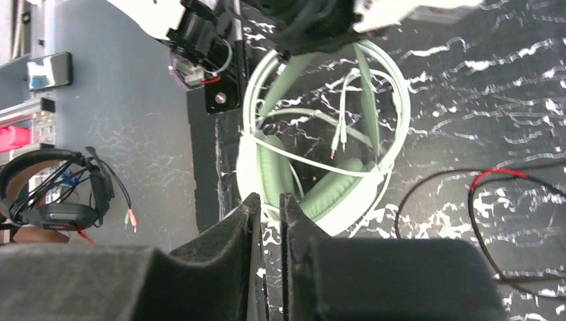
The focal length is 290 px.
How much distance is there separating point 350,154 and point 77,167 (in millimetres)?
563

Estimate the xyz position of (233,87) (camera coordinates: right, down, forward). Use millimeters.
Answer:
(-88, -136, 516)

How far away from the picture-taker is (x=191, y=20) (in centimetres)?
39.5

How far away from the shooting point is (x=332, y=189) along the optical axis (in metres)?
0.30

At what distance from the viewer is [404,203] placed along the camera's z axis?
0.41 meters

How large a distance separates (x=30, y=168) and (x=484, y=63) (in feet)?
2.68

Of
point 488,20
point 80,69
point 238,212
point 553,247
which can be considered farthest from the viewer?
point 80,69

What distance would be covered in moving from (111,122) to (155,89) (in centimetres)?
13.0

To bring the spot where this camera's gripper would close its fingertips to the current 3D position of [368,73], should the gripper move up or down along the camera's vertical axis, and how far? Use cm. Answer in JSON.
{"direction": "up", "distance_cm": 11.0}

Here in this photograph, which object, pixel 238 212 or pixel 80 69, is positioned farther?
pixel 80 69

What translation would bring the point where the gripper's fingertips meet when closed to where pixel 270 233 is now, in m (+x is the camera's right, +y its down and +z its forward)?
(-0.013, 0.096, 0.322)

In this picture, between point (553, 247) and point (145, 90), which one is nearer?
point (553, 247)

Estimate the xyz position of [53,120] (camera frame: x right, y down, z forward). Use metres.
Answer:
(-0.548, -0.103, 0.682)

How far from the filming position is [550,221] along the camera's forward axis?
0.35m

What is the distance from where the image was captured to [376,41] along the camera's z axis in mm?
446

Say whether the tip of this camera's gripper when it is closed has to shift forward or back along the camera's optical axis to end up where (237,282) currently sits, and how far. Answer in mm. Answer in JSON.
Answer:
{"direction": "back", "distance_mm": 68}

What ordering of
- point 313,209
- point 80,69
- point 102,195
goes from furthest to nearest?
point 80,69
point 102,195
point 313,209

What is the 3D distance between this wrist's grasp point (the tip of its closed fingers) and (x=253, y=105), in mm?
203

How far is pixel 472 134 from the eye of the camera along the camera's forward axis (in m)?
0.39

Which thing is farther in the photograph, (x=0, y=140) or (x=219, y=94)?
(x=0, y=140)

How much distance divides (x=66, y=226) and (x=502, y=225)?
0.69 m

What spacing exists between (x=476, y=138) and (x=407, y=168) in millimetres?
97

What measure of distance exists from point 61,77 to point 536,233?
0.93m

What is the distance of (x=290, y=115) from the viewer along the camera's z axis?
48.0 cm

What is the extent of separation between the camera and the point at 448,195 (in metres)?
0.39

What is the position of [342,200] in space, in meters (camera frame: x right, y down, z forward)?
(0.060, 0.038, 0.296)

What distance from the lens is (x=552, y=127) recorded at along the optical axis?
1.188 feet
